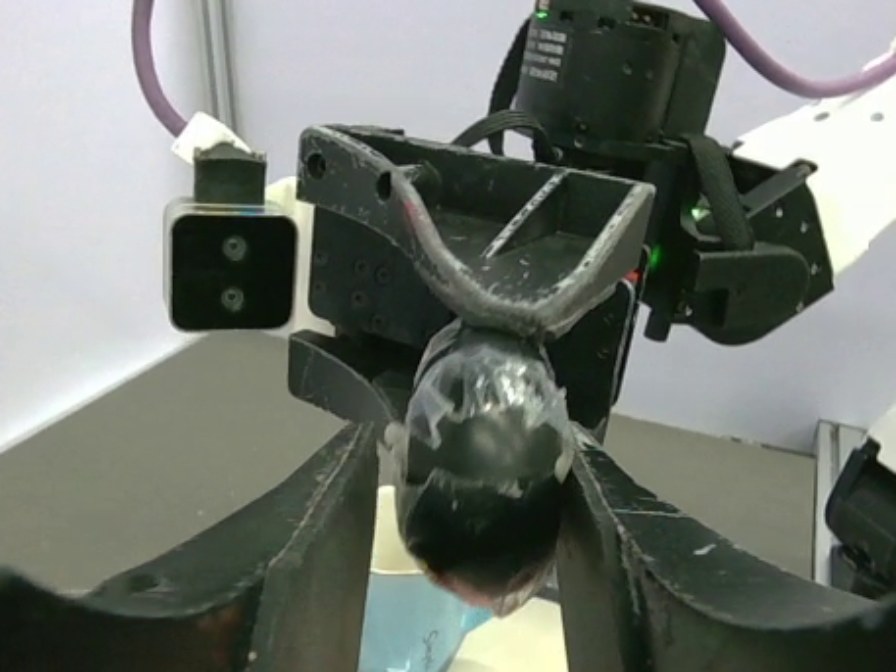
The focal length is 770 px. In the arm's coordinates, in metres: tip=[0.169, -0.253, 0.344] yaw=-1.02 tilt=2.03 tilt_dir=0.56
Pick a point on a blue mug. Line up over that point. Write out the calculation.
Blue mug: at (416, 624)
Where the gripper would land: (460, 440)
Gap right in the image ≈ -0.030 m
Gap up in the image ≈ 0.217 m (measured in the arm's xy plane; from this camera angle, the point appears below the landing spot)
Image right, in the arm's axes = (cos(yaw), sin(yaw)) = (cos(-1.02), sin(-1.02)) = (0.523, -0.852)
Image up, in the arm's axes = (-sin(yaw), cos(yaw)) = (0.852, 0.523)
Move = gap right · image right + gap up · image up = -0.030 · (0.523, -0.852) + 0.217 · (0.852, 0.523) = (0.169, 0.139) m
New position = tip + move = (0.169, -0.253) + (0.169, 0.139) = (0.338, -0.114) m
Length of the move = √(0.169² + 0.139²) = 0.219 m
Lined up before the move (within 0.02 m)? 0.219 ≥ 0.02, so no
